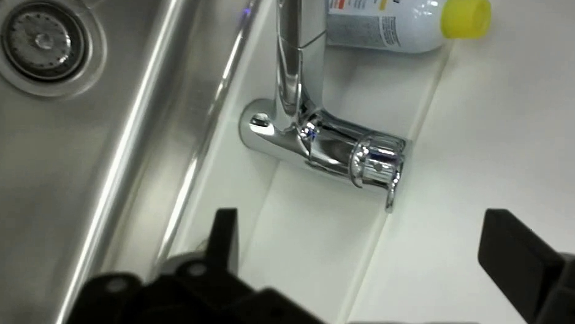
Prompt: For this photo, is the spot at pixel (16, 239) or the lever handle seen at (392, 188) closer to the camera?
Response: Pretty sure it's the lever handle seen at (392, 188).

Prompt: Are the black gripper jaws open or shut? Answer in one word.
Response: Open

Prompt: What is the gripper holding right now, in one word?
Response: Nothing

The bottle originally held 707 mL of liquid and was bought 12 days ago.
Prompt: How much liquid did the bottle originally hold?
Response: The bottle originally held 707 mL of liquid.

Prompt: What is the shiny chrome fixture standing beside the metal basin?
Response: It is a faucet.

